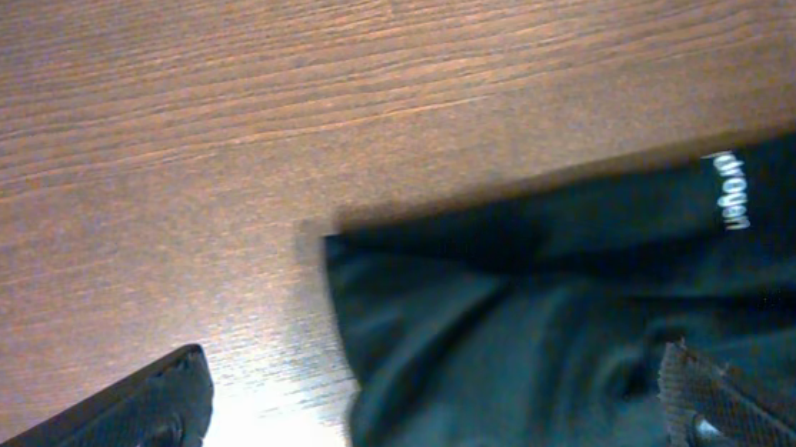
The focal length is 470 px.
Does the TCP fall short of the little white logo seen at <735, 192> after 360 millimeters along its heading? no
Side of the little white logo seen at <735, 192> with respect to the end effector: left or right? right
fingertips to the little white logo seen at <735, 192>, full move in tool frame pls right 170 millimeters, down 38 millimeters, forward 169 millimeters
